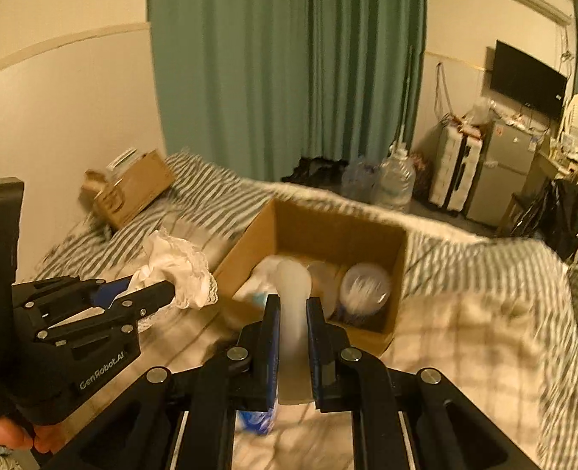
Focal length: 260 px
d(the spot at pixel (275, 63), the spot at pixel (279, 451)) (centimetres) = 178.7
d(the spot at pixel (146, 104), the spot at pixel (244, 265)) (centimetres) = 69.2
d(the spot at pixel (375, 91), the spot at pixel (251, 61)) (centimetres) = 113.2
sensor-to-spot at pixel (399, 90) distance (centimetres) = 177.3
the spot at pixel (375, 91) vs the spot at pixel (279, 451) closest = spot at pixel (279, 451)
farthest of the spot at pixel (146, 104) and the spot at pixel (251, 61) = spot at pixel (251, 61)
